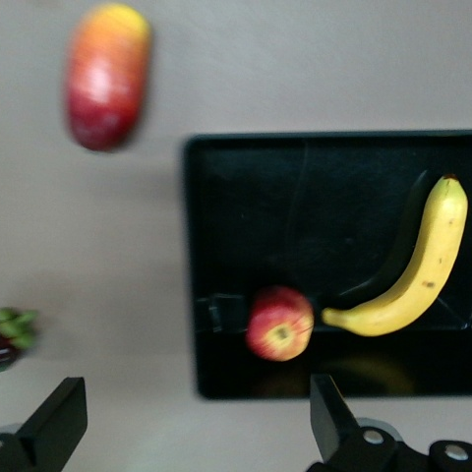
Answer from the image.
Could you tell me how far to the left or right the banana @ [396, 307] is from the fingers?
[A] 18.8cm right
[B] 18.8cm left
[A]

Does the TCP fall short of the banana @ [396, 307] after 9cm along its heading?
[A] No
[B] Yes
[B]

